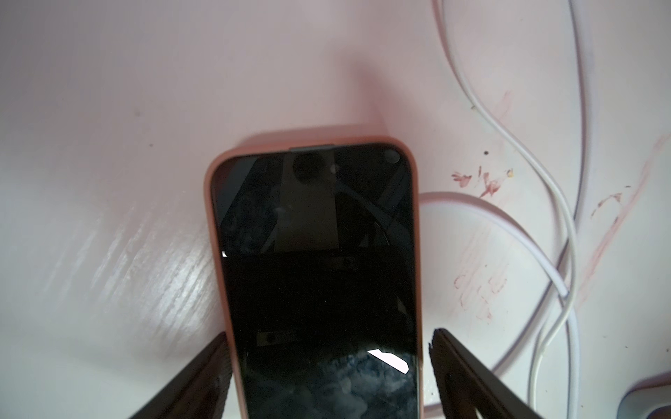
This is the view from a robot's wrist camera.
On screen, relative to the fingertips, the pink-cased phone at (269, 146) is higher.
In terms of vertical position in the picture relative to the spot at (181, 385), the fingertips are further up.
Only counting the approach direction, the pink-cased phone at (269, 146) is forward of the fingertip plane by 2.7 cm.
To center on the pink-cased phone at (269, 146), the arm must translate left.
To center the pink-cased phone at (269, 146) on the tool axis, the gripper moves 2.4 cm left and 6.8 cm up.
